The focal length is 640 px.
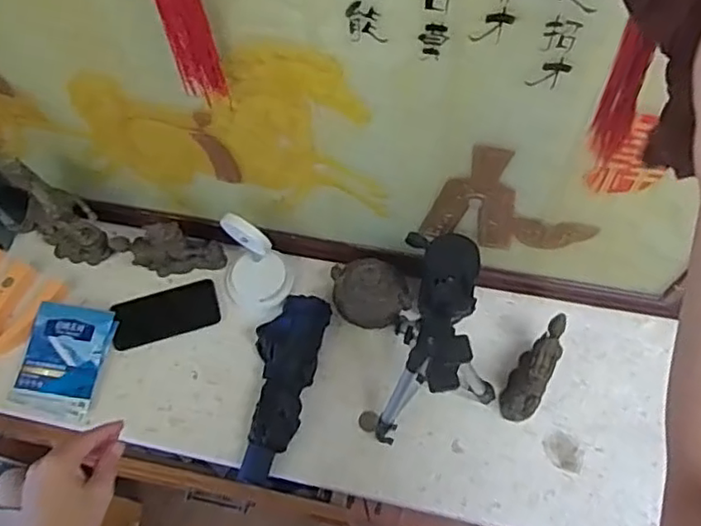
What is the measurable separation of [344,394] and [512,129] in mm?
438

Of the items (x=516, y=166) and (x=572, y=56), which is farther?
(x=516, y=166)

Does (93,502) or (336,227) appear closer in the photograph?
(93,502)

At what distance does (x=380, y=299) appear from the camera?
0.920 meters

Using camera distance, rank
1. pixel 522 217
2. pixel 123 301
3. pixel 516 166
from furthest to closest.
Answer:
pixel 123 301, pixel 522 217, pixel 516 166

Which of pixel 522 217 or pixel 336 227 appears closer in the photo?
pixel 522 217

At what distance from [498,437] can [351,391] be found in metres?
0.209

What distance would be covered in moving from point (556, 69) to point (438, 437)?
50.9 centimetres

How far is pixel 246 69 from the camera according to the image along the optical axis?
651 mm

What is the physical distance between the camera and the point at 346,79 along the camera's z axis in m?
0.640

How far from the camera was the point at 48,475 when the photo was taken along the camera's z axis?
531 mm

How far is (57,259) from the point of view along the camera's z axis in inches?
39.67

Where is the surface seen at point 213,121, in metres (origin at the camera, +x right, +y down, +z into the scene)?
(-0.160, -0.165, 0.748)

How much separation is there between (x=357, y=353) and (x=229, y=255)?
0.837 ft

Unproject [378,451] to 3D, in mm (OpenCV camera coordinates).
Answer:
(37, 253, 860)

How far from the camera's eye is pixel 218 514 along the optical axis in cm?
153.3

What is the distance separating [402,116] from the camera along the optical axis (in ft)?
2.250

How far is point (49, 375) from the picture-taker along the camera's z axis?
2.943 feet

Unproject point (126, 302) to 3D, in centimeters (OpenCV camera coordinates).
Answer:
(-34.7, 6.1, 99.0)

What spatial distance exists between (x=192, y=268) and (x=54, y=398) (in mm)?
266

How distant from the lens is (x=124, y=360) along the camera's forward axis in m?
0.927

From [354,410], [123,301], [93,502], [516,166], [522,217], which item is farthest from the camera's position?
[123,301]

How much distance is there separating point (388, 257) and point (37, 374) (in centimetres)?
52.2
